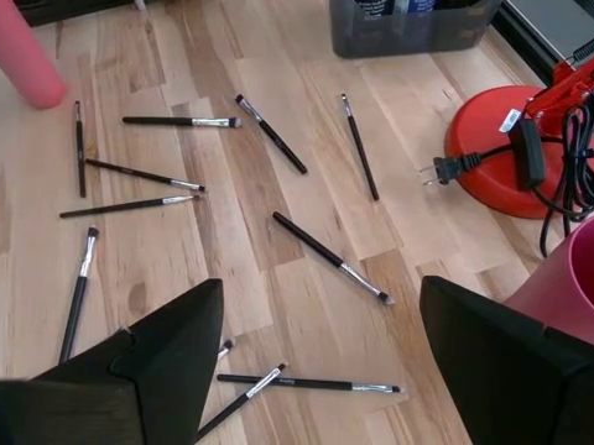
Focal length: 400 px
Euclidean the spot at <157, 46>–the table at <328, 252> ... 36.4 cm
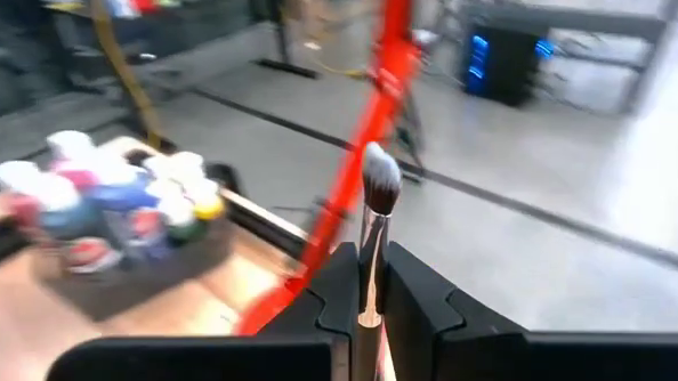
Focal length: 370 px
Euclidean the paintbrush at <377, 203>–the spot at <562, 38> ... 304.5 cm
